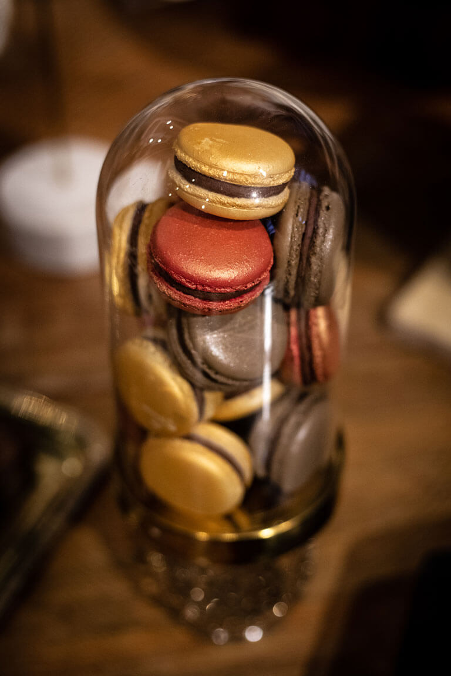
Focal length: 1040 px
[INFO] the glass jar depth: 0.40m
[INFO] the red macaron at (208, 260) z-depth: 0.37m
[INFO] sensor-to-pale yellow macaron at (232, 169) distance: 0.37m
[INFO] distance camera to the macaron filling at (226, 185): 0.37m
